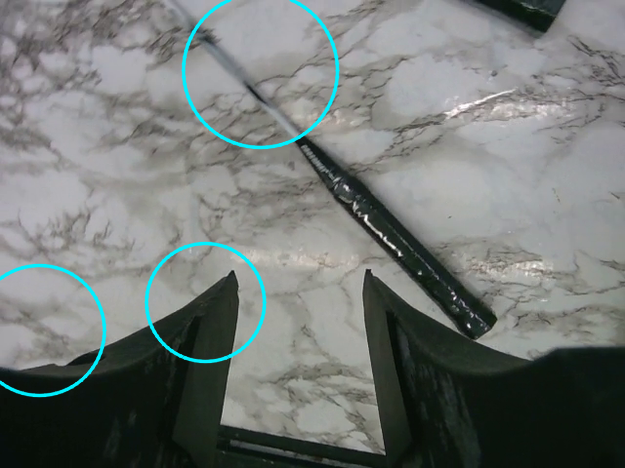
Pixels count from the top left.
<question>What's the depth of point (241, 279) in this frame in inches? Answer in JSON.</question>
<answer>{"estimate_in": 14.2}</answer>
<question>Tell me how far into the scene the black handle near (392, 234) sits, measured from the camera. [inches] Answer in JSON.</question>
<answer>{"estimate_in": 11.5}</answer>
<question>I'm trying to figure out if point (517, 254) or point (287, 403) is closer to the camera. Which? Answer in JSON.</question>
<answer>{"estimate": "point (517, 254)"}</answer>
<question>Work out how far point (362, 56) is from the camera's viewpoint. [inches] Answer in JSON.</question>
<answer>{"estimate_in": 11.3}</answer>
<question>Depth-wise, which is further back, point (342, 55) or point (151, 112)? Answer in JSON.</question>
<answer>{"estimate": "point (151, 112)"}</answer>
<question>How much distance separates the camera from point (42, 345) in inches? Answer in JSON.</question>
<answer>{"estimate_in": 17.6}</answer>
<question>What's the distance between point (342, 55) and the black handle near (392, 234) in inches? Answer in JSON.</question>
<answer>{"estimate_in": 5.6}</answer>
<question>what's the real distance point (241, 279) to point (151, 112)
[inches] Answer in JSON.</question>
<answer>{"estimate_in": 6.7}</answer>
